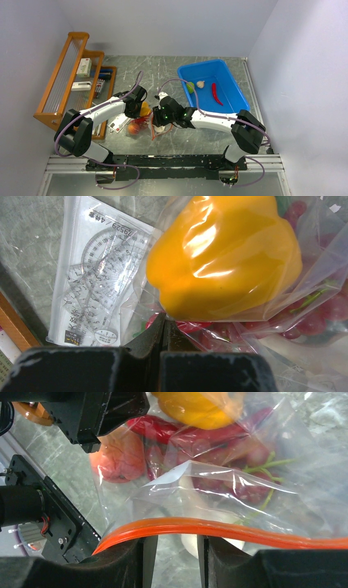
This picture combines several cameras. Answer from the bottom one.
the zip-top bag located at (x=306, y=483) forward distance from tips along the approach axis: 1.9 inches
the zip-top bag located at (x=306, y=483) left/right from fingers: 4.7 inches right
